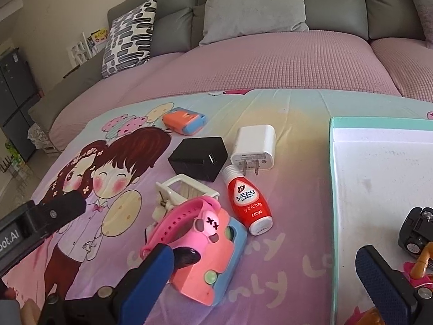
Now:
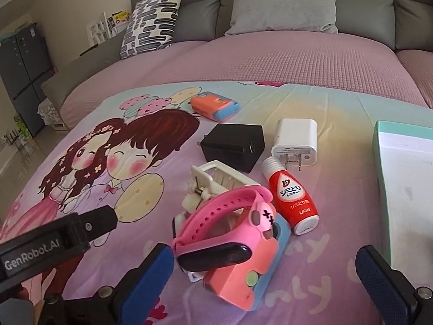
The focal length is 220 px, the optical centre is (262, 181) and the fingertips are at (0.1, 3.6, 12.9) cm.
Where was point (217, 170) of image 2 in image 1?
[182, 182]
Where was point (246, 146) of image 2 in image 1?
[206, 158]
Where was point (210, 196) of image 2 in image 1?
[173, 207]
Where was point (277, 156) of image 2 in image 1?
[236, 163]
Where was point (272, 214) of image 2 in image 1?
[216, 220]
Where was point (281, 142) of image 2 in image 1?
[237, 150]
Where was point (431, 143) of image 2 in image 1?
[395, 132]
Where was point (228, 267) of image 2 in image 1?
[186, 268]
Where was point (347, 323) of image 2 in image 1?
[303, 316]
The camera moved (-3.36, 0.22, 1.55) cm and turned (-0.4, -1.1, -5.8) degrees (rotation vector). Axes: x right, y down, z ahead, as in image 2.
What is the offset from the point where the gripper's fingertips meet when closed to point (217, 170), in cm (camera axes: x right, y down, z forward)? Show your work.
Same point in image 1: (182, 182)
Lens distortion: too large to triangulate
Depth by eye ≈ 18.4 cm
Right of the camera ≈ -3.9 cm
Down from the camera ≈ -1.0 cm
From the fingertips = (right, down, depth) - fingertips = (-3.9, -1.0, 18.4) - (0.1, 3.6, 12.9) = (-4.0, -4.6, 5.5) cm
Between the fingers? no
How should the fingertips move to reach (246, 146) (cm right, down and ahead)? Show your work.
Same point in image 1: (206, 158)
Lens distortion: small
With the camera's turn undone = (206, 158) rotated by (0.4, 1.1, 5.8) degrees = (213, 151)
Parallax in x = 213 - 246 = -33 px
Pixels from centre = 213 - 262 = -49 px
Depth = (focal length × move right - pixels from centre × move ahead) / parallax = (220 × (-3.36) - (-49) × 1.55) / (-33) = (-739.2 - (-75.95)) / (-33) = -663.25 / (-33) = 20.1 cm
Right of the camera = (x - centre x) × depth / focal length = (246 - 262) × 20.1 / 220 = -1.5 cm
Down from the camera = (y - centre y) × depth / focal length = (146 - 181) × 20.1 / 220 = -3.2 cm
From the fingertips = (right, down, depth) - fingertips = (-1.5, -3.2, 20.1) - (0.1, 3.6, 12.9) = (-1.6, -6.8, 7.2) cm
Between the fingers? no
